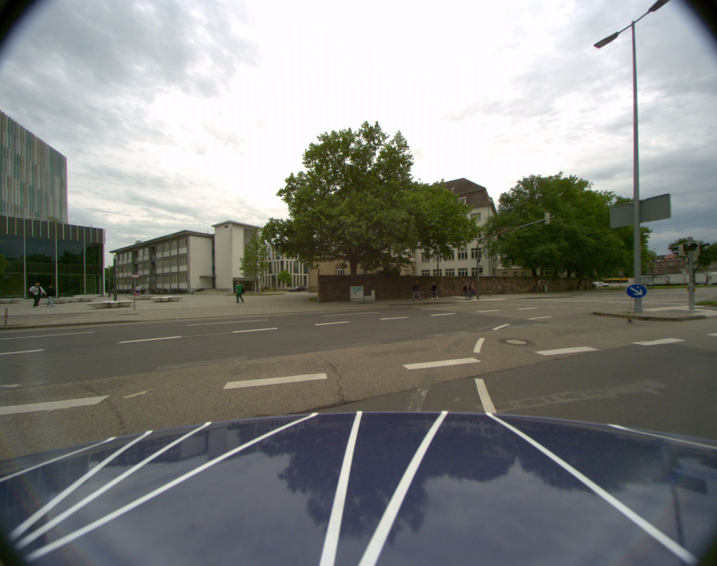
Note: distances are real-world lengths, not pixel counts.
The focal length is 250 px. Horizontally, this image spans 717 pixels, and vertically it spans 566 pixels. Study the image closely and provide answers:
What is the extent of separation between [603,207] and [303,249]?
45.7 meters

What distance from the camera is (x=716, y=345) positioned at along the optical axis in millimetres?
5946

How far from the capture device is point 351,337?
7831mm

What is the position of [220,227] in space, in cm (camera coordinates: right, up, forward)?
(-2562, 1064, 4630)

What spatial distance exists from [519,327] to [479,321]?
163cm

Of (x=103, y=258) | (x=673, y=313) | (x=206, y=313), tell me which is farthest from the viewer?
(x=103, y=258)

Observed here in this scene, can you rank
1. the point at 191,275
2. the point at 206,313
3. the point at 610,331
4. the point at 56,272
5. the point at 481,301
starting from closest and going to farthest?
the point at 610,331 < the point at 206,313 < the point at 481,301 < the point at 56,272 < the point at 191,275

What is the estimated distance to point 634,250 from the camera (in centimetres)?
3731

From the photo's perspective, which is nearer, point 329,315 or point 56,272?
point 329,315

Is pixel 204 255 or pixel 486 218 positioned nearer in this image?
pixel 486 218

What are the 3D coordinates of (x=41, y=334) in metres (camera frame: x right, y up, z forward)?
(-12.59, -1.93, 9.97)

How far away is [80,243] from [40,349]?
4151cm

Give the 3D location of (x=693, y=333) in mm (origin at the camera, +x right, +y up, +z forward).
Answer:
(9493, -1352, 7157)

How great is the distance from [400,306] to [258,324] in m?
9.66

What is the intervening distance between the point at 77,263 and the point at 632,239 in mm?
78267

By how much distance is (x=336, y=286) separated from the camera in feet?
71.5

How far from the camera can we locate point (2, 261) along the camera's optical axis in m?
18.7

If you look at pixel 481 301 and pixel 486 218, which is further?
pixel 486 218

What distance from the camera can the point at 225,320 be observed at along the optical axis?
43.3 ft

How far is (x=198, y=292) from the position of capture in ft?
141

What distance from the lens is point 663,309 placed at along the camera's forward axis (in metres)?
11.8

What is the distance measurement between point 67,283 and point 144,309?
97.2ft

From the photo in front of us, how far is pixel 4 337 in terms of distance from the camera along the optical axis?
9.64 meters
